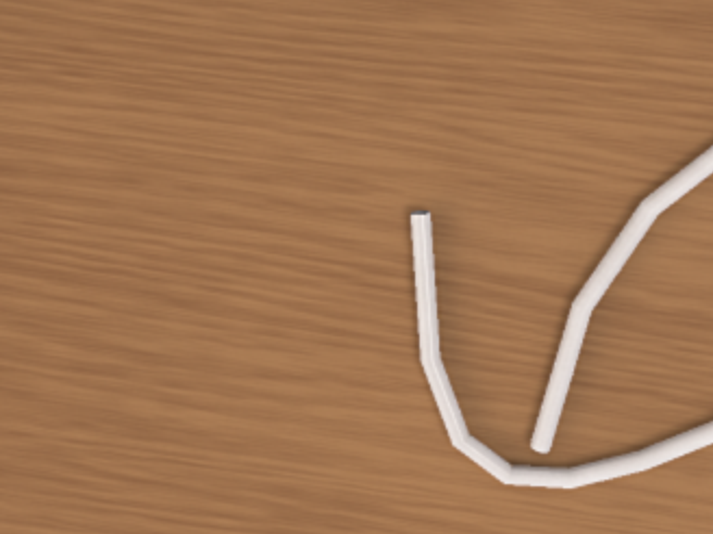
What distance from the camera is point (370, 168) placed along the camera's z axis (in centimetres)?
32.8

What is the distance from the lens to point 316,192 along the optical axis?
13.02 inches

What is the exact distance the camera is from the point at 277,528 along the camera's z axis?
0.35 metres

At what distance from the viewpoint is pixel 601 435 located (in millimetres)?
338

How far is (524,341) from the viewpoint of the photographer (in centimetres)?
33.4

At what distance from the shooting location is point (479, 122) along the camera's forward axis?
32.2cm

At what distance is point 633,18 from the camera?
1.022ft
